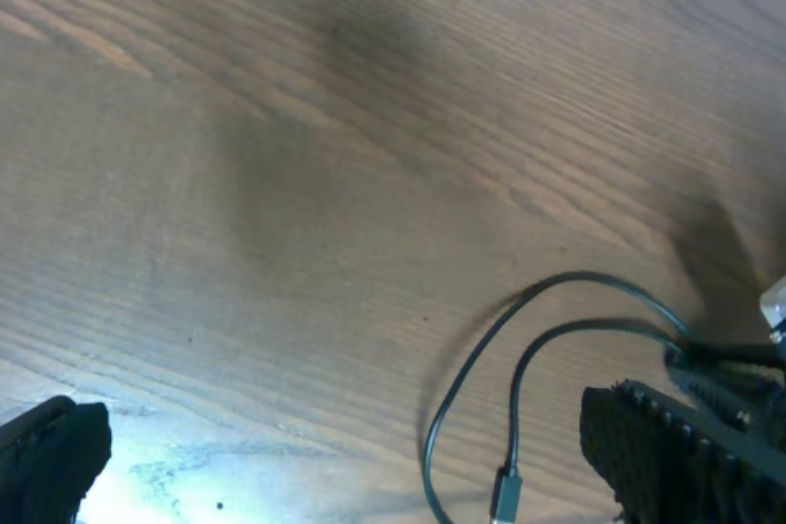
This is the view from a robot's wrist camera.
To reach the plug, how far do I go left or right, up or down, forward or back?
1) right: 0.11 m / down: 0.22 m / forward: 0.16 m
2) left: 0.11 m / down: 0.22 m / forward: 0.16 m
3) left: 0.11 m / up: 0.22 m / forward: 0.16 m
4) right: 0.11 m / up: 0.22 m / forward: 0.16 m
1
